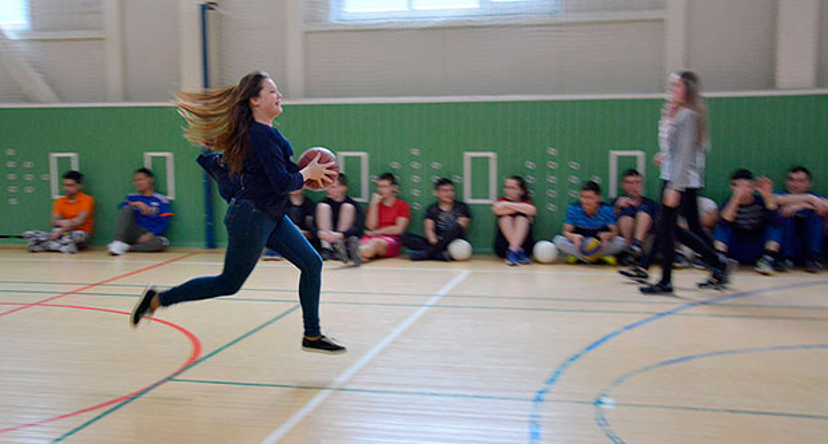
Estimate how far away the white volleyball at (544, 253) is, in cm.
790.6
